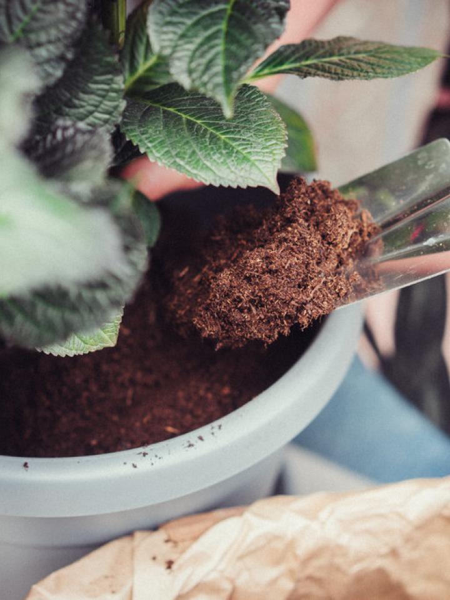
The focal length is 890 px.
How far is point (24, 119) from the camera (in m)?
0.374
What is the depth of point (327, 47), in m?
0.447
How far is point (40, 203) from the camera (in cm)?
35.2
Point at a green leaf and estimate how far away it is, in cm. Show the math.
Location: (344, 59)
Edges: (248, 76), (439, 55)
Span in pixels = sqrt((439 - 248)^2 + (76 - 55)^2) = 192 px
True span ≈ 9.5 cm
Distance from the camera = focal length * true span / span in pixels = 890 * 9.5 / 192 = 44.0 cm
